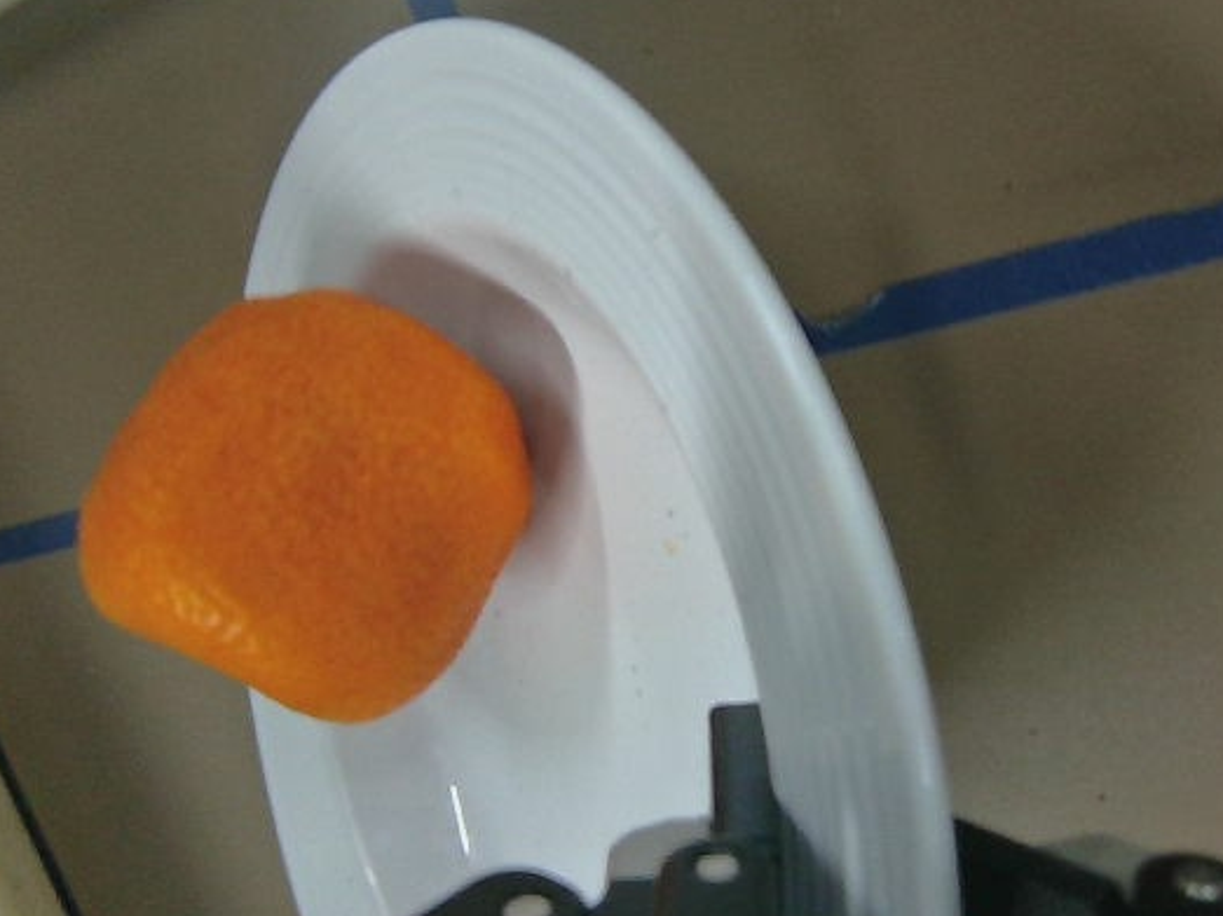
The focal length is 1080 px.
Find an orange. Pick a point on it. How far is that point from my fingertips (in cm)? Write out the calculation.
Where the fingertips would meet: at (778, 779), depth ≈ 16.0 cm
Orange: at (308, 502), depth ≈ 17.9 cm
Forward = object depth − fingertip depth = 17.9 − 16.0 = 1.9 cm
Right of the fingertips ≈ -7.6 cm
Down from the fingertips ≈ -3.9 cm
Straight-line distance = √(forward² + right² + down²) = √(1.9² + (-7.6)² + (-3.9)²) = 8.8 cm
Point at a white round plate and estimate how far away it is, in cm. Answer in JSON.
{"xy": [469, 181], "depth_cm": 16.7}
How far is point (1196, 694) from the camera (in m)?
0.20
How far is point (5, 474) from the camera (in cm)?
29.2
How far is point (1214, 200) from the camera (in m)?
0.17
